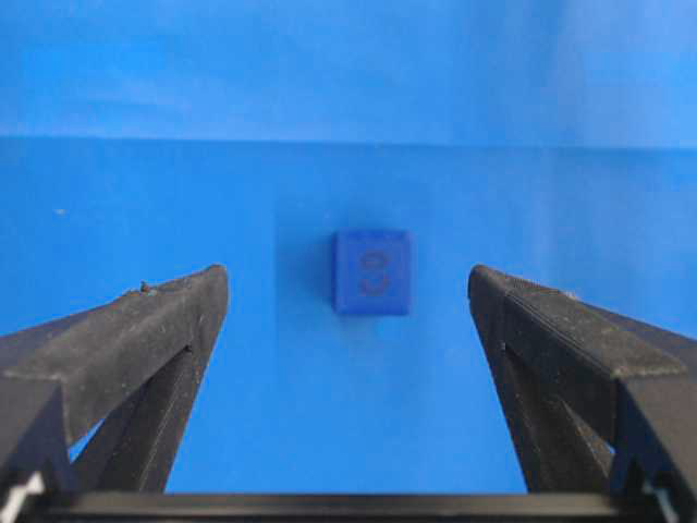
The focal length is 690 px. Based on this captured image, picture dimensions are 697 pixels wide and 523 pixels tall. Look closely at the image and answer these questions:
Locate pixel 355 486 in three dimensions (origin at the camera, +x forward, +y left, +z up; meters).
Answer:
(0.361, -0.010, -0.120)

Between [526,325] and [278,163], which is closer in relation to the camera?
[526,325]

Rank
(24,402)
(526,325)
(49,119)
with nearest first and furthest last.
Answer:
(24,402), (526,325), (49,119)

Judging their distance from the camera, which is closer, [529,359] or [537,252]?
[529,359]

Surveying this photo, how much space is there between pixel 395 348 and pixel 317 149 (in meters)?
0.110

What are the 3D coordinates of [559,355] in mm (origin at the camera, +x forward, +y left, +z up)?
(109, -35, -16)

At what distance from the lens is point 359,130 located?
1.168 ft

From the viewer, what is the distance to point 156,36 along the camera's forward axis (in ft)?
1.153

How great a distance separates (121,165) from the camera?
353mm

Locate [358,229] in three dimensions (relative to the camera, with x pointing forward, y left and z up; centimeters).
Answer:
(35.8, -1.2, 1.4)

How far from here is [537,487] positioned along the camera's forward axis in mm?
123

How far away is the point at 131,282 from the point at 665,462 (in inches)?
12.14

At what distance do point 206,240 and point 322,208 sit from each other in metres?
0.062

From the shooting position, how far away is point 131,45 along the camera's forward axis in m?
0.351

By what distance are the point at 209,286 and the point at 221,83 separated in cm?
22.4

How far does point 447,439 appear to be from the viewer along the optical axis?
1.189 feet

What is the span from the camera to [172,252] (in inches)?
13.99

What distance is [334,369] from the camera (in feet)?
1.180

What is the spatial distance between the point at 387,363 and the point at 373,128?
0.400 feet

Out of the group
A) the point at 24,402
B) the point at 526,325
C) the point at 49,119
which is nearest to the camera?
the point at 24,402

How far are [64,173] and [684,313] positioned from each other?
0.331 metres

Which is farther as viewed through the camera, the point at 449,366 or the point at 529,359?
the point at 449,366

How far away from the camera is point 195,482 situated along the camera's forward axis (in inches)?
14.09
